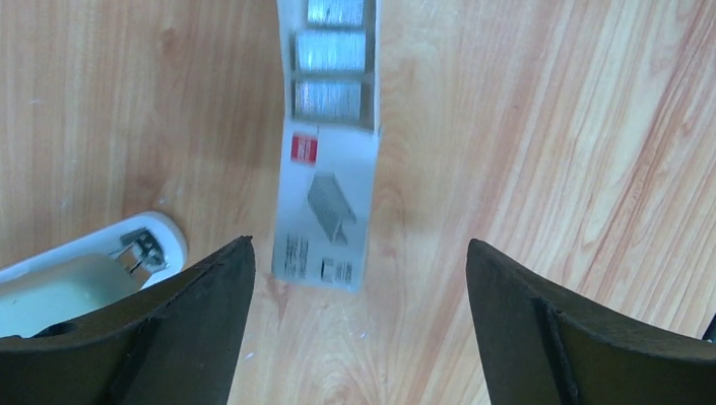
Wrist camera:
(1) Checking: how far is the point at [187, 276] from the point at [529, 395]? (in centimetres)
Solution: 8.2 cm
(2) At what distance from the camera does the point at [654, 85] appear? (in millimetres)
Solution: 170 mm
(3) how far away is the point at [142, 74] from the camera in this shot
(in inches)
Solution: 6.5 in
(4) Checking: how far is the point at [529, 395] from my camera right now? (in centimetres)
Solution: 9.4 cm
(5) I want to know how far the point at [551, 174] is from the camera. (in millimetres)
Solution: 181 mm
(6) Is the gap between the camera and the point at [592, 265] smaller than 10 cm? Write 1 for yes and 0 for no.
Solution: 0
